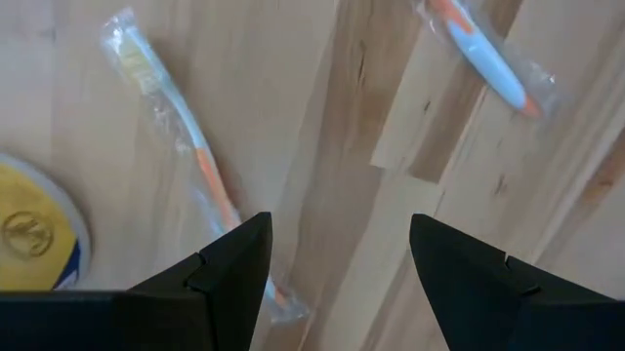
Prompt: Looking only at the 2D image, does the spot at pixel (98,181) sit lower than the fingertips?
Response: No.

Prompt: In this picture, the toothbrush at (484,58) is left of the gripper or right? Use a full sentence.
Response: Aligning the TCP with the toothbrush at (484,58) requires a shift to the right.

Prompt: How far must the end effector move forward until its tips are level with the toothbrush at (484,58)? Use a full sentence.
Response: Depth-wise, along the approach, the toothbrush at (484,58) lies in front of the fingers by 0.082 m.

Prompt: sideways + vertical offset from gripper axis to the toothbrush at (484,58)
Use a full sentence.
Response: It's 0.080 m to the right and 0.059 m up in the gripper's frame.

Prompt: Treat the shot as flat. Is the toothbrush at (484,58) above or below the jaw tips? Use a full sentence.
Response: In the shot, the toothbrush at (484,58) is above the jaw tips.

